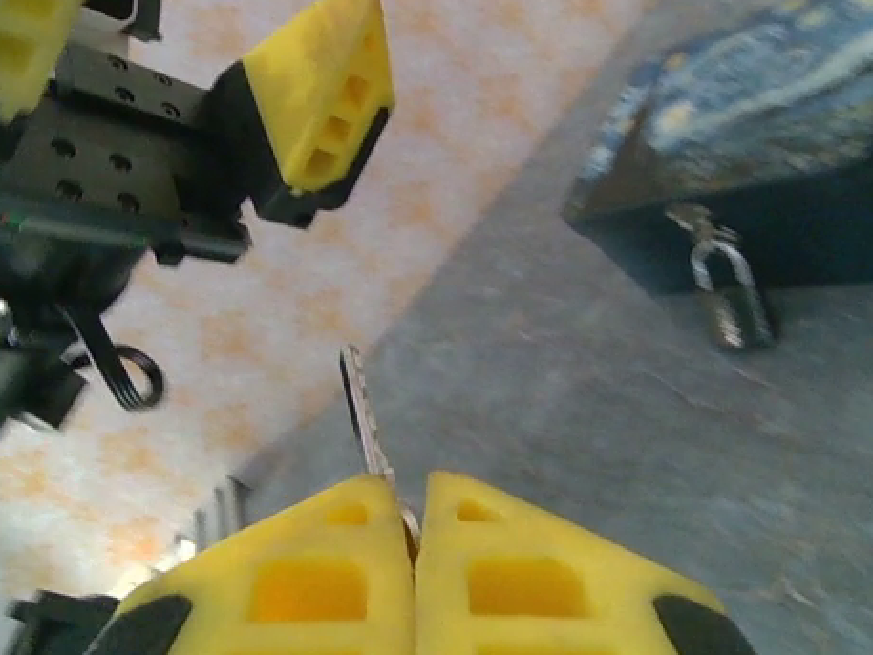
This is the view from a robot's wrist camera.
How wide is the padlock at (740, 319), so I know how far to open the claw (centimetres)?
Approx. 2.5 cm.
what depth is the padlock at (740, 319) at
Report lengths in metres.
Approx. 0.341 m.
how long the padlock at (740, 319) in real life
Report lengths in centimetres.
Approx. 5.4 cm.
